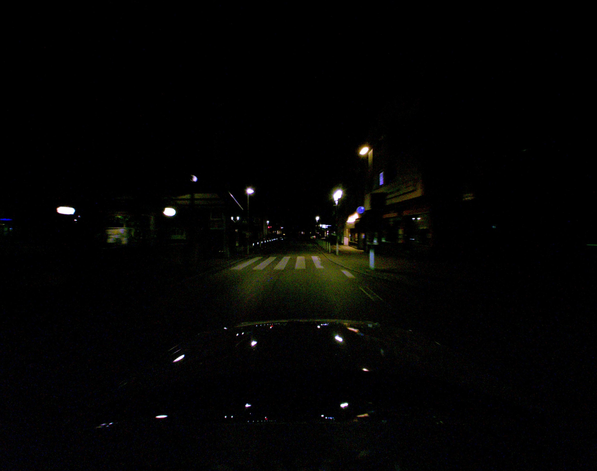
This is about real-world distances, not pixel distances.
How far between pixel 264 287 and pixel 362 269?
4.53 metres

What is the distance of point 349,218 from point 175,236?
39.2m

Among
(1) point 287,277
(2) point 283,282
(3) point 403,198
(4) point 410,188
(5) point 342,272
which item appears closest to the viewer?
(2) point 283,282

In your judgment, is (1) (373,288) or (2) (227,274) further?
(2) (227,274)

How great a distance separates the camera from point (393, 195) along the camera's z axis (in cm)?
1305

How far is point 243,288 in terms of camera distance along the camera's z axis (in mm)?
6569

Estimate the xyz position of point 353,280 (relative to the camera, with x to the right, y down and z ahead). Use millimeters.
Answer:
(1705, 1509, 7447)

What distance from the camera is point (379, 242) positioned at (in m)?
18.2

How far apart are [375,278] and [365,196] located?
38.8ft

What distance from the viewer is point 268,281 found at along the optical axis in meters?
7.47

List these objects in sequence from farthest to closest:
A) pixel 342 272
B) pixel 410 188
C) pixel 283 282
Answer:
pixel 410 188, pixel 342 272, pixel 283 282

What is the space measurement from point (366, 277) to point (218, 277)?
545cm

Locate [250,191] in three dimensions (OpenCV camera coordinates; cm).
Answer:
(-421, -336, 1786)

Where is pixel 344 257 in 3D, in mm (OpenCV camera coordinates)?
(2744, 1487, 14625)

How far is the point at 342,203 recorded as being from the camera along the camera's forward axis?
37.1 m

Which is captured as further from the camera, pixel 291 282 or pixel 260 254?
pixel 260 254

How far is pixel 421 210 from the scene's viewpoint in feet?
40.8

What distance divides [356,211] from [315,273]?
15238 mm

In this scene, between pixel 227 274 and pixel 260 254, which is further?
pixel 260 254

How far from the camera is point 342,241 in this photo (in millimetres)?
35286

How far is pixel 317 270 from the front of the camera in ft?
31.4

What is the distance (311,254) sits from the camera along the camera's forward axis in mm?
17797

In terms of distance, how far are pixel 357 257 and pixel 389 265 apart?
379cm
